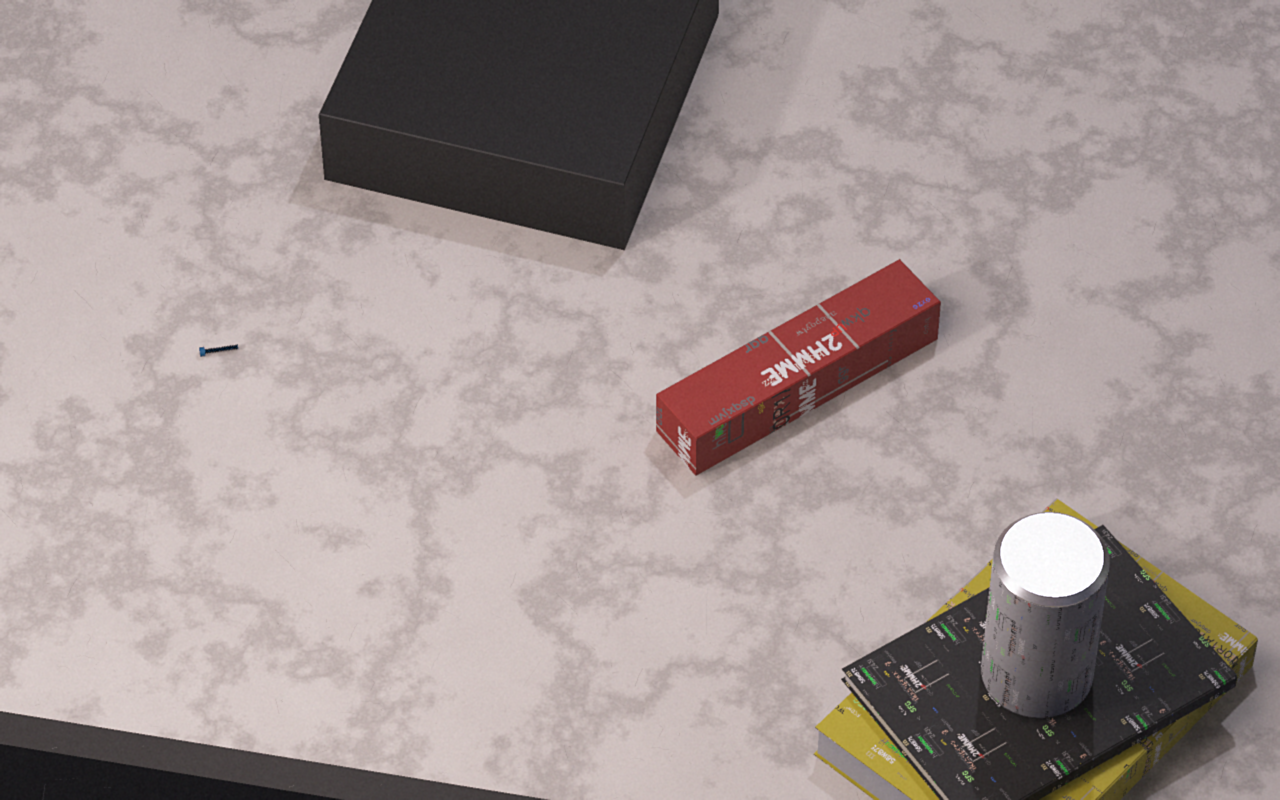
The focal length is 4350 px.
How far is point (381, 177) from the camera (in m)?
2.835
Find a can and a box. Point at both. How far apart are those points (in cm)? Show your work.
Can: at (1044, 614), depth: about 246.0 cm
Box: at (797, 367), depth: about 271.0 cm
Difference in the image plane: about 19.3 cm
Depth difference = 271.0 - 246.0 = 25.0 cm
Distance = sqrt(difference in the image plane^2 + depth difference^2) = sqrt(19.3^2 + 25.0^2) = 31.6 cm
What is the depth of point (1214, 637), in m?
2.597
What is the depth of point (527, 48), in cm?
283.8
